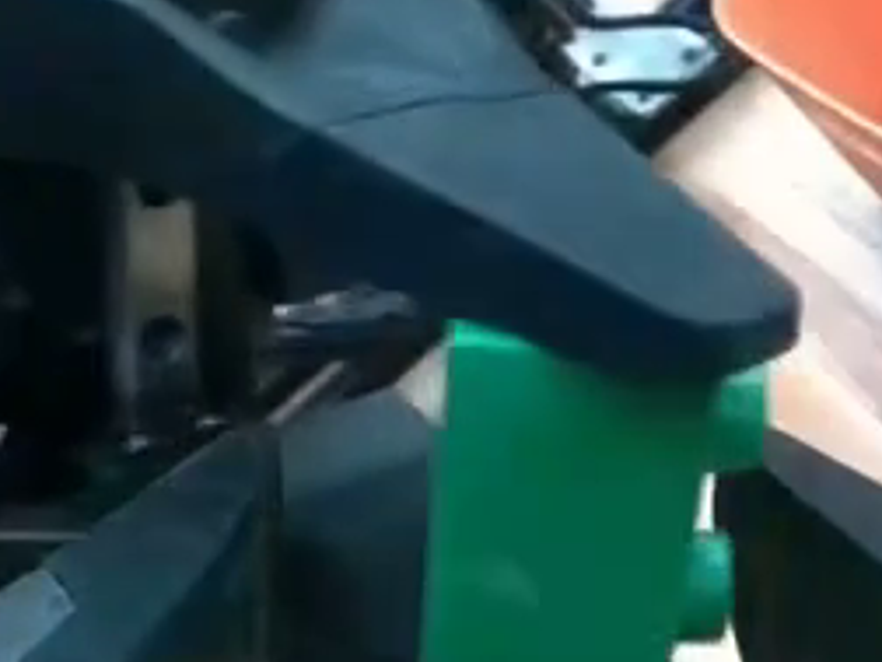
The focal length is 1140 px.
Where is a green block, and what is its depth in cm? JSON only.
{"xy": [565, 527], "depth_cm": 8.0}
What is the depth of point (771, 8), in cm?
45.2
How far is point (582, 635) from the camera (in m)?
0.08
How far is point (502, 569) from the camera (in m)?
0.08
